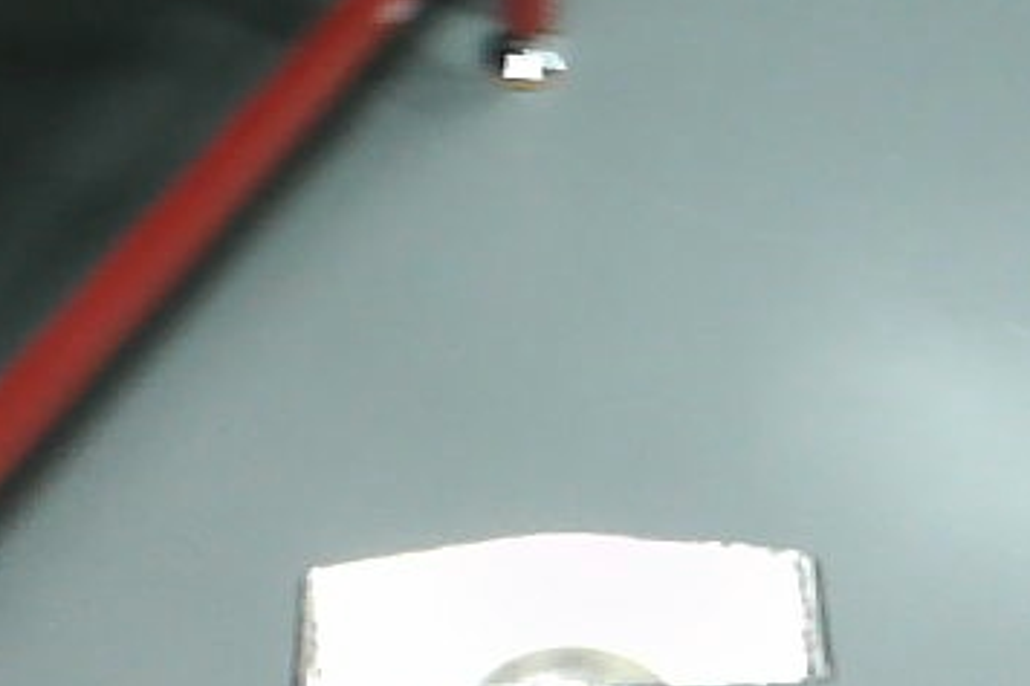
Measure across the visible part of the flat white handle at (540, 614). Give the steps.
Real size ≈ 8.2 cm
Endpoints: (301, 621), (821, 606)
Size in the image = √((821 - 301)² + (621 - 606)²) = 520 px
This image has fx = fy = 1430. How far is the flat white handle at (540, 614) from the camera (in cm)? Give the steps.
Distance from the camera = focal length · real size / size in the image = 1430 · 8.2 / 520 = 22.5 cm
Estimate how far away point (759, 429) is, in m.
1.33
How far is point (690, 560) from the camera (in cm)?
21.8
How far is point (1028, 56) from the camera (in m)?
1.54
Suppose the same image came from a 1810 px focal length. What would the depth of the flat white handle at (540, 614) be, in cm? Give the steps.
Distance from the camera = focal length · real size / size in the image = 1810 · 8.2 / 520 = 28.5 cm
